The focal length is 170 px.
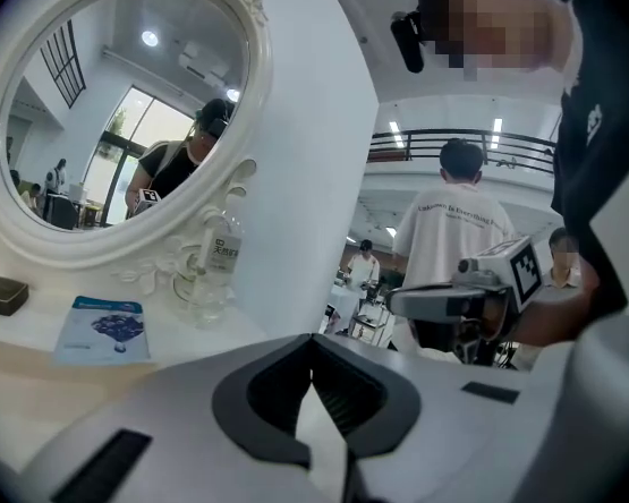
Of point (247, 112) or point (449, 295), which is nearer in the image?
point (449, 295)

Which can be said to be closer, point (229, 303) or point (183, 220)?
point (183, 220)

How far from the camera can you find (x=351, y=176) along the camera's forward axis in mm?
745

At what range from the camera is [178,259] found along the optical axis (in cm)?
24.9

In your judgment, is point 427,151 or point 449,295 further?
point 427,151

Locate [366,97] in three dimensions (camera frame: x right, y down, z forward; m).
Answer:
(0.281, -0.820, 0.712)

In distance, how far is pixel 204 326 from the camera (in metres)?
0.247

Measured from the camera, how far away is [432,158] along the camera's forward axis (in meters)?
2.458

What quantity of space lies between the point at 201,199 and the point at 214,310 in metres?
0.192

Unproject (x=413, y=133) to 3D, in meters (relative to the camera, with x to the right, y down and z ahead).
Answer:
(1.941, -2.324, 2.705)

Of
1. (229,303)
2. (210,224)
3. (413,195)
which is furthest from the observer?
(413,195)

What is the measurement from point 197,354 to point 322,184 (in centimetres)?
58.6

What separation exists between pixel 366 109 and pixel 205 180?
3.032 feet

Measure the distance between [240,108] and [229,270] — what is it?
1.044 ft

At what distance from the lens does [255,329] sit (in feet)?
1.044

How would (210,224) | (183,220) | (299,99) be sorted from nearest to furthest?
(183,220) → (210,224) → (299,99)

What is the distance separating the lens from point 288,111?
0.394 meters

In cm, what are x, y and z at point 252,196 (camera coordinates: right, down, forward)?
(-15.2, -13.5, 39.3)

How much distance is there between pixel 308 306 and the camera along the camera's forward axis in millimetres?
695

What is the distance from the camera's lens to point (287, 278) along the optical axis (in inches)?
21.87

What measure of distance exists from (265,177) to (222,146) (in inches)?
6.02

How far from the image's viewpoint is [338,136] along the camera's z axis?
0.594 meters

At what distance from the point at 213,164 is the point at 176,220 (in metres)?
0.116
